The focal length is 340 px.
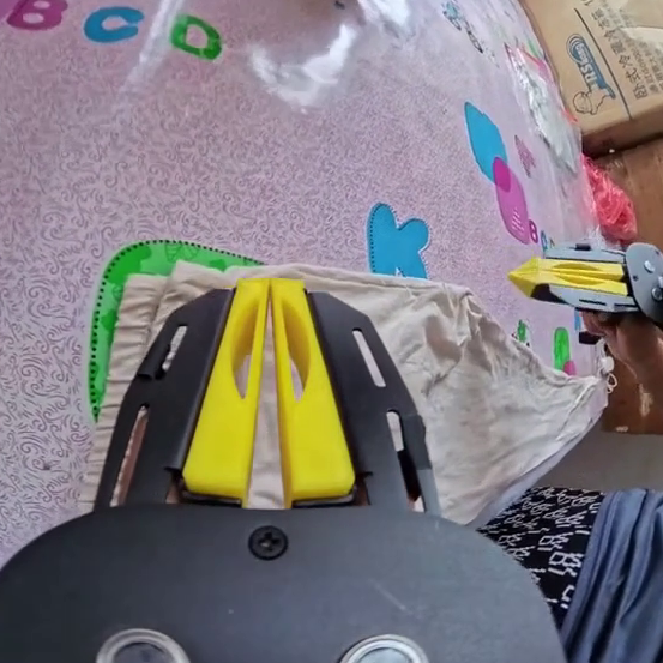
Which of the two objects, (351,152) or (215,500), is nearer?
(215,500)

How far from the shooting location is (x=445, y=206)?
1.314 ft

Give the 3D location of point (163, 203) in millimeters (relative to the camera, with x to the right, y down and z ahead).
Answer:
(-106, -82, 187)

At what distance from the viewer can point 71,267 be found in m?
0.152

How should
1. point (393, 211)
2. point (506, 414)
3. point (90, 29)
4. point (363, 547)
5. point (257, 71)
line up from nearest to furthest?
point (363, 547) < point (90, 29) < point (257, 71) < point (393, 211) < point (506, 414)

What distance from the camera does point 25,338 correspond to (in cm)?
13.7

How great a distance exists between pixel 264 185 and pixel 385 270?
0.469 ft

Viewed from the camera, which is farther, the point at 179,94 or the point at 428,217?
the point at 428,217

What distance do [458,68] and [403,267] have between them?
45.9 cm

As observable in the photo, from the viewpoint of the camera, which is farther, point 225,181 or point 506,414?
point 506,414

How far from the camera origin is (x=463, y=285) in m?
0.418

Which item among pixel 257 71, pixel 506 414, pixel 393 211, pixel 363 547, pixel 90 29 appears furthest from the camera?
pixel 506 414

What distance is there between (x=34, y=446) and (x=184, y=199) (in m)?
0.183

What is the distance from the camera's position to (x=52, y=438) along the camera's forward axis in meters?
0.144

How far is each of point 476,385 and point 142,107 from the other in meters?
0.459

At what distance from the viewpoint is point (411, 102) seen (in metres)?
0.374

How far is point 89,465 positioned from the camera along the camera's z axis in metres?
0.156

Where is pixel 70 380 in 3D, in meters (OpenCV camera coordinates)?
(-0.145, 0.032, 0.152)

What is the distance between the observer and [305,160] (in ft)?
0.864

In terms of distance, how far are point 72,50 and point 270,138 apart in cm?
17.5

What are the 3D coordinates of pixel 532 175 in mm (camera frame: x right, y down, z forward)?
(477, -330, 659)

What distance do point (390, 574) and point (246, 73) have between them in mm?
319

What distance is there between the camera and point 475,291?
43.9cm
